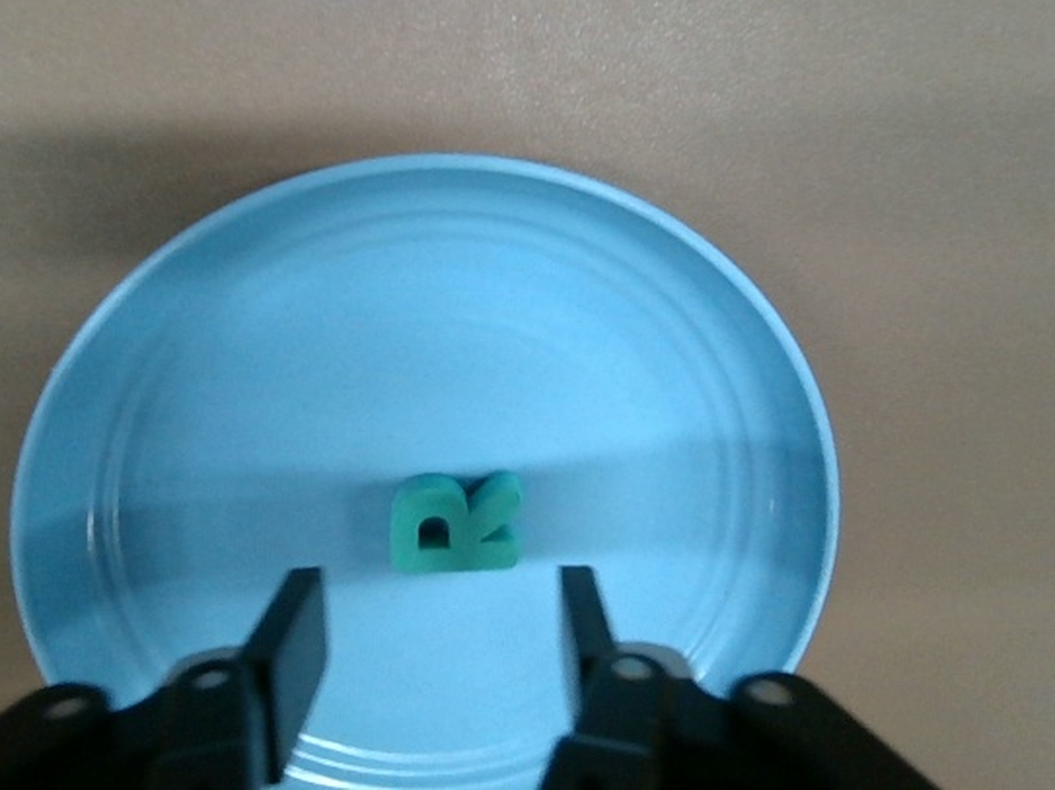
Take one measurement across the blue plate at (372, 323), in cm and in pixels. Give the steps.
Physical size ≈ 18.9 cm
Opposite edges: (18, 472), (834, 472)
Apparent size = 834 - 18 = 816 px
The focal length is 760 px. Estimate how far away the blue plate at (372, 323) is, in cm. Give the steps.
Depth = focal length × physical size / apparent size = 760 × 18.9 / 816 = 17.6 cm
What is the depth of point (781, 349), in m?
0.176
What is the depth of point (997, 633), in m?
0.234
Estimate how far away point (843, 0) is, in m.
0.178
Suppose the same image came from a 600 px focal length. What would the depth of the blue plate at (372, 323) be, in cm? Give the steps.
Depth = focal length × physical size / apparent size = 600 × 18.9 / 816 = 13.9 cm
